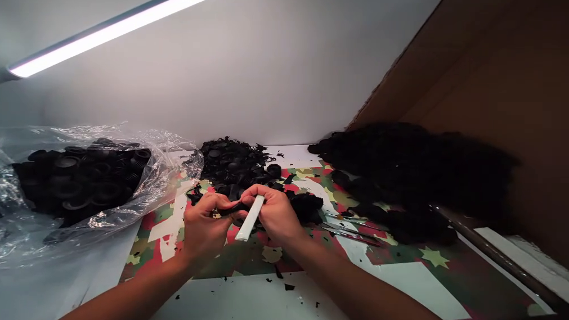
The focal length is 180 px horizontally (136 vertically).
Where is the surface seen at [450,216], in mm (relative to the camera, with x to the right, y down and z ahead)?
(327, 150, 499)

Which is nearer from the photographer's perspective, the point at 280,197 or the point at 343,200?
the point at 280,197

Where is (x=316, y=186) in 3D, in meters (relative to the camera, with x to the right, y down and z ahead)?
(0.071, 0.088, 0.495)

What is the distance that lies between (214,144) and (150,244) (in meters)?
0.337

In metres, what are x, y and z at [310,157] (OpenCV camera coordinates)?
(0.073, -0.013, 0.592)

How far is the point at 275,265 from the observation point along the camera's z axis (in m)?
0.328

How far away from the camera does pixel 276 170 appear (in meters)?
0.478

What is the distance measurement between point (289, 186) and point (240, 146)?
20.0 cm

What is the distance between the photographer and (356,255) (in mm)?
383

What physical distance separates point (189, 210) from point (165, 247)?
6.08 inches

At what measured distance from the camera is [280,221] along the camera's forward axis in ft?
0.868

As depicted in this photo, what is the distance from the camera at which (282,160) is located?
552mm

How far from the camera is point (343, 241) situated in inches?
15.62

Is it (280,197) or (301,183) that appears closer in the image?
(280,197)

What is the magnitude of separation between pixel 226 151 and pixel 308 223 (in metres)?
0.296

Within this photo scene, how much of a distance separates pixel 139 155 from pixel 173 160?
0.079m

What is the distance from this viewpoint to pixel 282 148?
60.7 cm

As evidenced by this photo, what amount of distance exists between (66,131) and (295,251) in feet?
1.642

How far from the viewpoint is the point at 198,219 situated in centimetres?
23.2

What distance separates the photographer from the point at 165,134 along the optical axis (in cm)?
36.6
